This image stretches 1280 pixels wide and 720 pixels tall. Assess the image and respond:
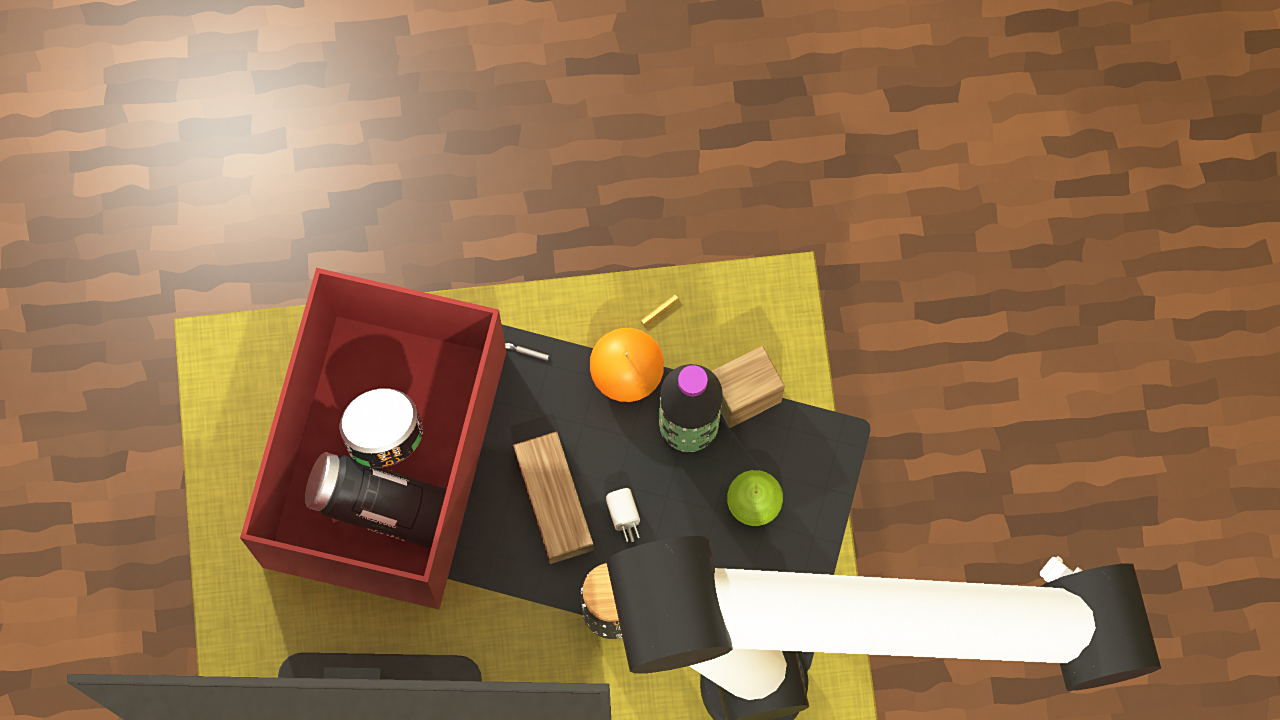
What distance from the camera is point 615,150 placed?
12.257 feet

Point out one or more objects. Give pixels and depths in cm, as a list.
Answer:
- charger (623, 511): 280.4 cm
- bottle (690, 409): 270.1 cm

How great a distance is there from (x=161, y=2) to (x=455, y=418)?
1.21m

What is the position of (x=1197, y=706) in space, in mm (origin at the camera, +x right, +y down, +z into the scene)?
(764, 475, 3530)

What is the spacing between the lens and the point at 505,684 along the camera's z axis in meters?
2.40

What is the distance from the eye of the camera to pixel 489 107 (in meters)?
3.75

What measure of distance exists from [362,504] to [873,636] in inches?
28.83

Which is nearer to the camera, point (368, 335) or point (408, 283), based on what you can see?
point (368, 335)

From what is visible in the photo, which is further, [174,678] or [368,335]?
[368,335]

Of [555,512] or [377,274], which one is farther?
[377,274]

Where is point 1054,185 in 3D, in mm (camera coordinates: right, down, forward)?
(599, -252, 3725)

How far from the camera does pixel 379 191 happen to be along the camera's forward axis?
3.72 metres

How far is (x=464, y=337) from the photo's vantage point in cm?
285.1

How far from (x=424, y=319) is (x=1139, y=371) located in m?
1.26

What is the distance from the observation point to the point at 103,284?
3.68 m

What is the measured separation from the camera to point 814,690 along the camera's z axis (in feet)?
9.16

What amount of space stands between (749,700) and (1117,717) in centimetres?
104.5

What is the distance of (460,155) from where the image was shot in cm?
373.3
